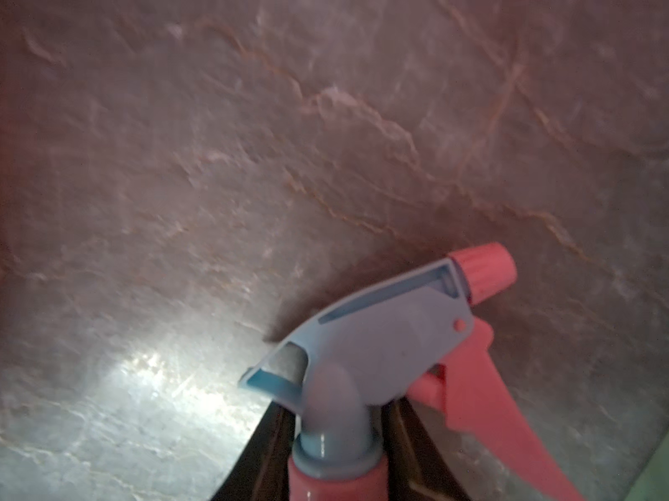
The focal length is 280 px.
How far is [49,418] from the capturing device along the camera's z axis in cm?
10.4

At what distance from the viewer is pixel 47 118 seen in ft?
0.299

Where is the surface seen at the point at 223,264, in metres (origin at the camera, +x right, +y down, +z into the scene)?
(-0.039, 0.005, 0.099)

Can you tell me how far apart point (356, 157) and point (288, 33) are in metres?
0.043

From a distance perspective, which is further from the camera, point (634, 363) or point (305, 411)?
point (634, 363)

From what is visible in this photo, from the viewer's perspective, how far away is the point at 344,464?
0.076 m

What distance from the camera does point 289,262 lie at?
0.326 feet

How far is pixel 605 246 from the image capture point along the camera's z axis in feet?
0.339

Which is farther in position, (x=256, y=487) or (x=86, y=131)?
(x=86, y=131)

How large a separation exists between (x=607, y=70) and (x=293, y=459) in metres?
0.155

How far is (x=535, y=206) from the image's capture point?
100mm

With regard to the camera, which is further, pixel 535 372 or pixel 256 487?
pixel 535 372

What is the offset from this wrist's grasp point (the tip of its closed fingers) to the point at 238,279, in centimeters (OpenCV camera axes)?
(-3.5, -3.9, 0.4)

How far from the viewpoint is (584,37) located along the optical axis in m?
0.094

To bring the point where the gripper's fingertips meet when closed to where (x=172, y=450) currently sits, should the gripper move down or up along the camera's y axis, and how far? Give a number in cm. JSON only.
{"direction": "down", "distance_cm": 2.2}

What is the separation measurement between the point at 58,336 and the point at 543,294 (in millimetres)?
176

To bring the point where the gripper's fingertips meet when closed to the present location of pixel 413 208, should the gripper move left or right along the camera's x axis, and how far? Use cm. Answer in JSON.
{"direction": "right", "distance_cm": 2.7}

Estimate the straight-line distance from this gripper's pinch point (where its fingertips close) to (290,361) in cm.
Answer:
2.2

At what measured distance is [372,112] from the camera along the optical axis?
94 millimetres

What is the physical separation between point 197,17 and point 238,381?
0.116m

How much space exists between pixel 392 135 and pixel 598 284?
0.308 ft

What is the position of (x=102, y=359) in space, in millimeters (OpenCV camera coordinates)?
(-84, 37, 102)

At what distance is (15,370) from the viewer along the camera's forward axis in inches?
4.00

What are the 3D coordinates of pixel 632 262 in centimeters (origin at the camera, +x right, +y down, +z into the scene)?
(11.2, 0.4, 10.4)

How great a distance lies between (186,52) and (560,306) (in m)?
0.156
